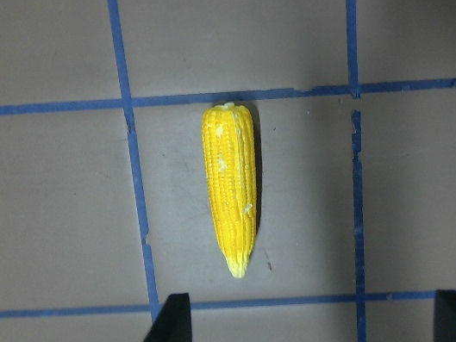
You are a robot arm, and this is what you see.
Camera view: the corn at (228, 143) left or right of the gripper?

left

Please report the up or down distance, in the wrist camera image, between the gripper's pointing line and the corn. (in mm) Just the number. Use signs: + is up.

47

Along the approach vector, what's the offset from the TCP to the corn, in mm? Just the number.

223

